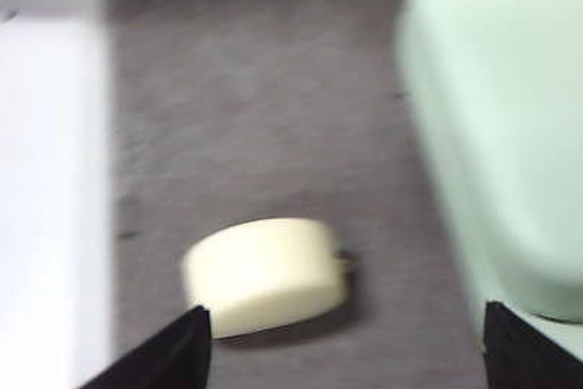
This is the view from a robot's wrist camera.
What's the range from the camera to the smooth bun? I need it in cm. 25.1
The gripper must shift which way to line up with the smooth bun, left or right? left
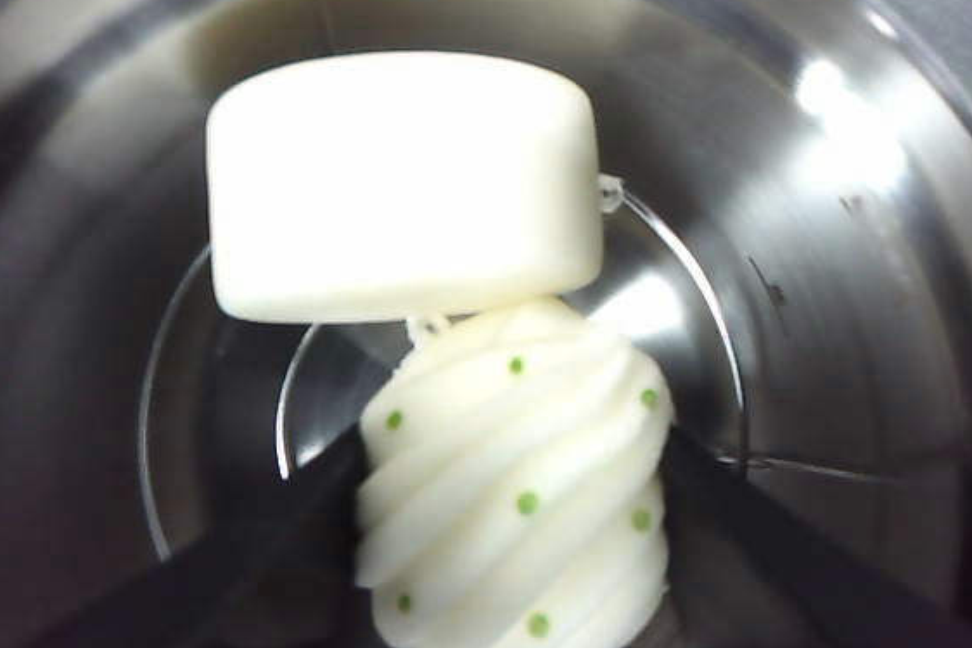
What's the range from the camera to the ridged bun at 519,514? I need it in cm. 9.7
The gripper must shift which way to line up with the smooth bun at 403,187, left or right? left
